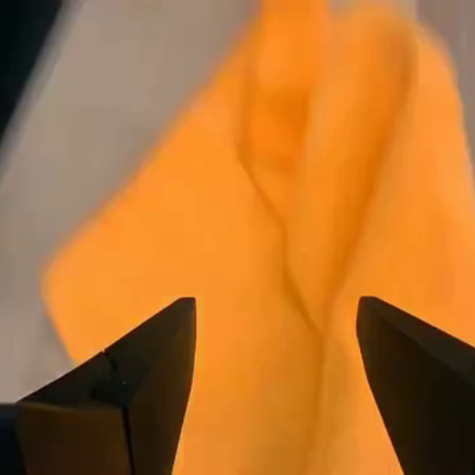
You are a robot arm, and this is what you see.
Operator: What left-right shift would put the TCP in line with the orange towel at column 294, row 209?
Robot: 13 mm right.
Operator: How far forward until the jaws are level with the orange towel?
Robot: Still 98 mm.
